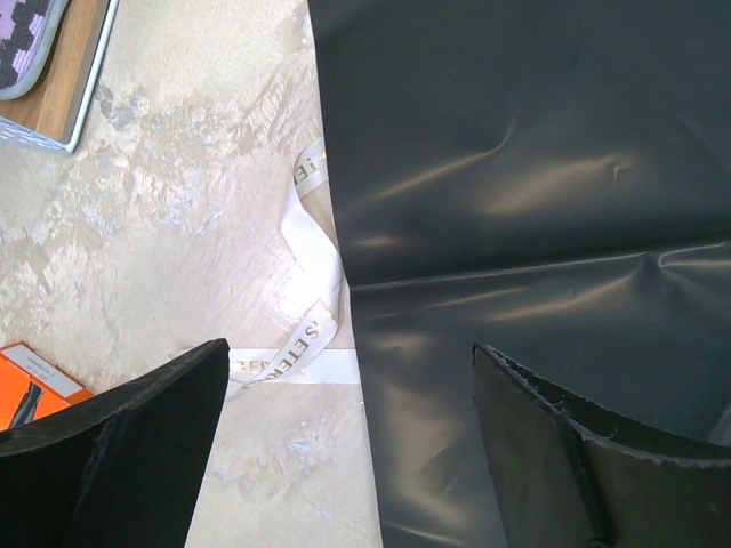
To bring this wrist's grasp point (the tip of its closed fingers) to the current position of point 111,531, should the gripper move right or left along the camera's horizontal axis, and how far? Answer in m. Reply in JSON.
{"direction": "left", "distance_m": 0.040}

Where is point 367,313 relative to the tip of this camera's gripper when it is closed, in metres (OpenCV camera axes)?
(0.004, -0.001, 0.149)

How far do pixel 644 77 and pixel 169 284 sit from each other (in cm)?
33.4

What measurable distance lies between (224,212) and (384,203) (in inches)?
4.40

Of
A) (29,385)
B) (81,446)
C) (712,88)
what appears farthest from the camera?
(29,385)

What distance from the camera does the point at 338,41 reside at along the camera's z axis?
277 millimetres

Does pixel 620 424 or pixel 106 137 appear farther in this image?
pixel 106 137

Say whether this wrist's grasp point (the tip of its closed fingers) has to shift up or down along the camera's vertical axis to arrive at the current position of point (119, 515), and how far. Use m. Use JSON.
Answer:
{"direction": "down", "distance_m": 0.021}

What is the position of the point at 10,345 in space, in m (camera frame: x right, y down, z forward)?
(-0.275, 0.051, 0.334)

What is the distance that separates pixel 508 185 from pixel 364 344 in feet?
0.45

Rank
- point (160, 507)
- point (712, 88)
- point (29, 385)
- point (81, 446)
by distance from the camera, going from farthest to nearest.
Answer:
point (29, 385), point (712, 88), point (160, 507), point (81, 446)

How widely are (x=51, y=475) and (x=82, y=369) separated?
0.33 metres

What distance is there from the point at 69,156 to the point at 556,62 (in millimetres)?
333

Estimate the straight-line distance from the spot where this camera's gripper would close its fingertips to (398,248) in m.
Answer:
0.15

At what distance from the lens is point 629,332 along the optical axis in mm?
278

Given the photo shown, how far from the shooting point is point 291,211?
0.935 ft

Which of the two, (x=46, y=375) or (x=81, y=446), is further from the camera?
(x=46, y=375)

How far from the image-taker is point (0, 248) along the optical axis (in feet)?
1.09

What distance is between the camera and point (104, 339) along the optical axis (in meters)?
0.33

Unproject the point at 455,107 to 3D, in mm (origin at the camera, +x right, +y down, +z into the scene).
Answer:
(51, -104, 272)

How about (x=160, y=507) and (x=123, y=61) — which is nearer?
(x=160, y=507)

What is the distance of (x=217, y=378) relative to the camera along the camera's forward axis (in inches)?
5.37

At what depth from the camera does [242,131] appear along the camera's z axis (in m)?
0.29

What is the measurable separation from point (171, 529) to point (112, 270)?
270 millimetres

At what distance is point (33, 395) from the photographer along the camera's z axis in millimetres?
322

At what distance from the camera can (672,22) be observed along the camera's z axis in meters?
0.25

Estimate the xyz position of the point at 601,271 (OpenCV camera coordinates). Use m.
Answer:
(0.142, -0.004, 0.275)
